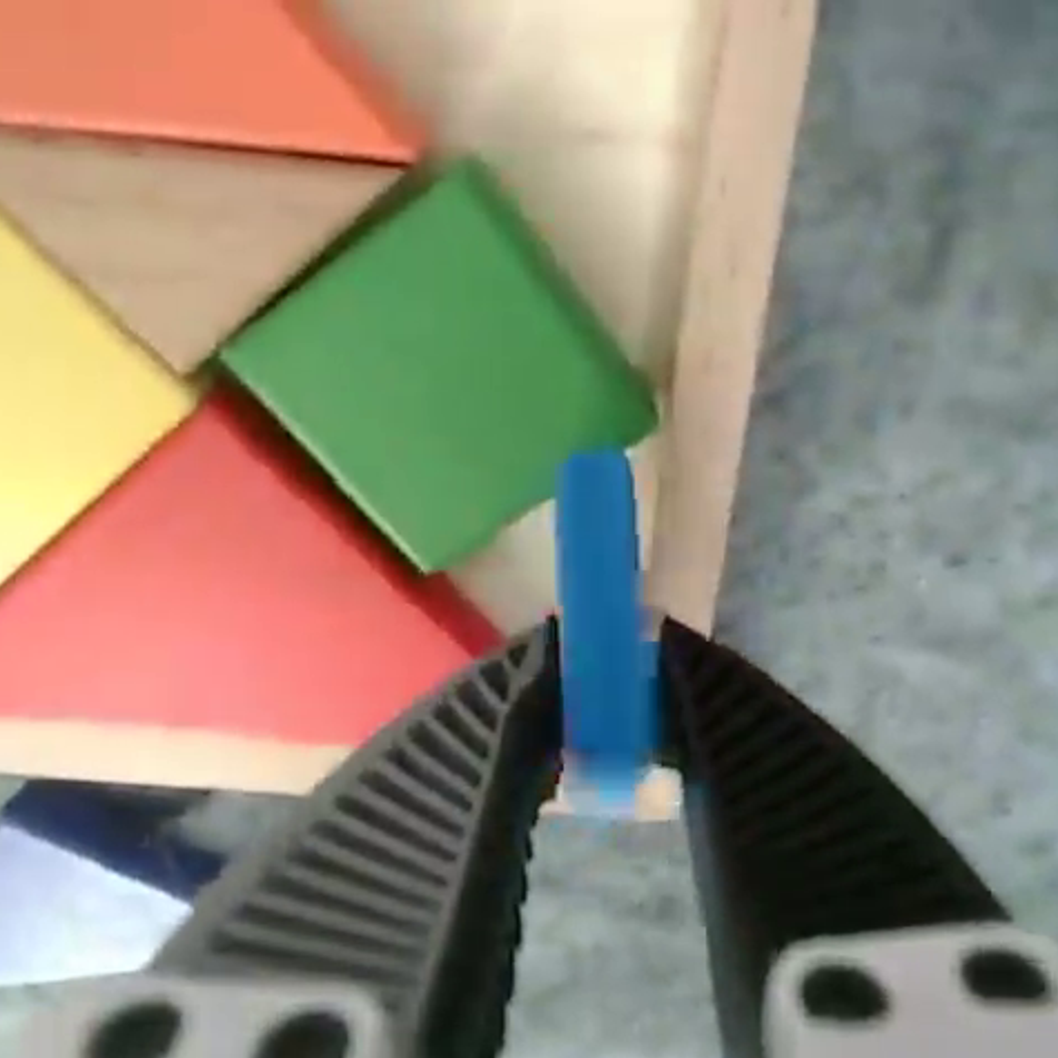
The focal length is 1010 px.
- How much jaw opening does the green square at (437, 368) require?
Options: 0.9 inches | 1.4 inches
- 1.4 inches
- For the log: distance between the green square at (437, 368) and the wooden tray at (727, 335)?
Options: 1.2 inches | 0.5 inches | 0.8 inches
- 1.2 inches
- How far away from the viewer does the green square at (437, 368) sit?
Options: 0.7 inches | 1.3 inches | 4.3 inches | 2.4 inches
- 4.3 inches
